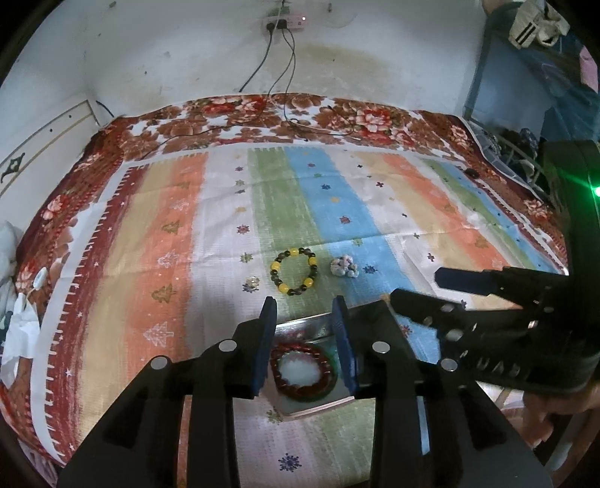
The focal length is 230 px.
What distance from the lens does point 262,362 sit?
2.96 inches

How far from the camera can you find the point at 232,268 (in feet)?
1.09

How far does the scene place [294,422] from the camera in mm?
197

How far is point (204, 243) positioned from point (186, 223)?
0.07 meters

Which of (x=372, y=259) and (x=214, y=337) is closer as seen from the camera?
(x=214, y=337)

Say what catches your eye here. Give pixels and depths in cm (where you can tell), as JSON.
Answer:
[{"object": "yellow bead bracelet", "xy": [295, 275]}, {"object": "metal box", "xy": [319, 404]}, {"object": "flowered blanket", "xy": [240, 116], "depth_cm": 78.4}, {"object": "striped cloth", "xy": [233, 210], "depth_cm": 42.5}]

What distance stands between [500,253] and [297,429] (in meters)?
0.58

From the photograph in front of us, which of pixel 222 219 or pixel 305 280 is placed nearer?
pixel 305 280

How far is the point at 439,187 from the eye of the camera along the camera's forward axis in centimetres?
61.2

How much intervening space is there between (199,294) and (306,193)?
306 mm

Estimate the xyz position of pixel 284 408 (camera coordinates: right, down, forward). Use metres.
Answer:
(-0.021, 0.176, 0.207)

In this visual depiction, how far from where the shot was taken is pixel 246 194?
46.6cm

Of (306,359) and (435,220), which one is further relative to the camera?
(435,220)

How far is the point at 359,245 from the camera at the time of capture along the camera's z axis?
1.301ft

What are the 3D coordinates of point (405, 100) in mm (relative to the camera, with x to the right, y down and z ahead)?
(557, -806, 989)

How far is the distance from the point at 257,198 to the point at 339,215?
0.561 feet

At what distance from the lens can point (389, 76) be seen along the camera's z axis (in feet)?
2.89

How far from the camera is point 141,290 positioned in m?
0.28
